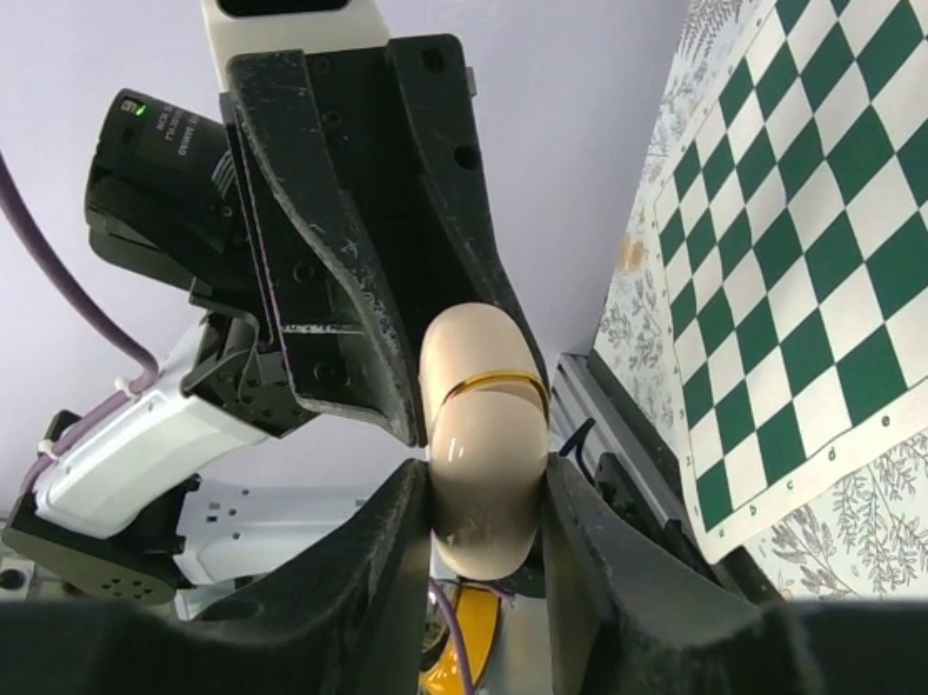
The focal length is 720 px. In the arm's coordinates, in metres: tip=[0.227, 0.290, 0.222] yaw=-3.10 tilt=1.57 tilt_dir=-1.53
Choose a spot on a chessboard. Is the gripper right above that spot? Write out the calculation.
Chessboard: at (917, 197)
Spot straight below the gripper: right of the image
Offset right in the image ≈ -0.023 m
Offset up in the image ≈ 0.193 m
Image right, in the arm's axes = (cos(yaw), sin(yaw)) = (cos(-3.10), sin(-3.10)) = (-0.999, -0.042)
Image up, in the arm's axes = (-sin(yaw), cos(yaw)) = (0.042, -0.999)
Move = offset right · image right + offset up · image up = -0.023 · (-0.999, -0.042) + 0.193 · (0.042, -0.999) = (0.031, -0.192) m
New position = tip + move = (0.227, 0.290) + (0.031, -0.192) = (0.258, 0.098) m
Distance to move = √(0.031² + (-0.192)²) = 0.194 m
Lined up (within 0.02 m)? 0.194 ≥ 0.02, so no
